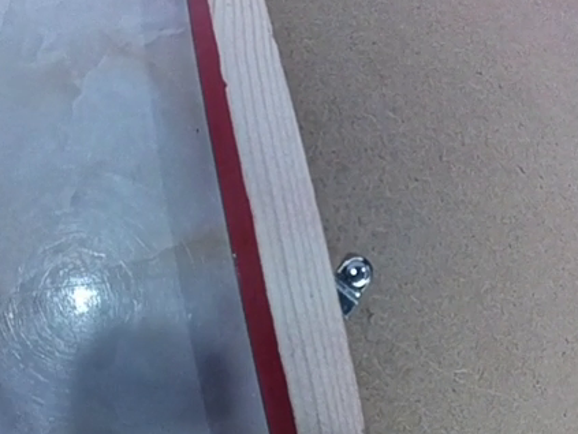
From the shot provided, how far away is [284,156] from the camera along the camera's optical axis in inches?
4.17

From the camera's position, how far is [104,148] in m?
0.112

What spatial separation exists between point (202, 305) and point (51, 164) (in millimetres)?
50

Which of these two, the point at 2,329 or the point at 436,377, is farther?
the point at 436,377

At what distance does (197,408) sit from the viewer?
0.102m

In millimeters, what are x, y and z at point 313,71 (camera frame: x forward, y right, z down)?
(126, 7, -39)

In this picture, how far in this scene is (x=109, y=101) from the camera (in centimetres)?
11.6

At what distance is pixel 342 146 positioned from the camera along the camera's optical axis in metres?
0.122

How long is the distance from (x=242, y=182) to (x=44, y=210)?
47 millimetres

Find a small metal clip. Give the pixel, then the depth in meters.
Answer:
[353, 279], 0.113 meters

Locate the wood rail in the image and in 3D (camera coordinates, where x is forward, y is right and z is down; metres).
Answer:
(282, 240), at (0.100, -0.001, 0.005)

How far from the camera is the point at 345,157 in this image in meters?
0.121

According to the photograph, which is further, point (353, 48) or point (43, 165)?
point (353, 48)

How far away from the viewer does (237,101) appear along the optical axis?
0.347ft

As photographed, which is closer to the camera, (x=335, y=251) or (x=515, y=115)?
(x=335, y=251)

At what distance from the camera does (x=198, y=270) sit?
112mm

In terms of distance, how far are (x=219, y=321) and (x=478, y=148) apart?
0.092m

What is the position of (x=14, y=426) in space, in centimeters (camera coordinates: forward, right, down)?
(8.7, -6.0, 4.5)

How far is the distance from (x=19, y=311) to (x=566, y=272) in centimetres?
15.7
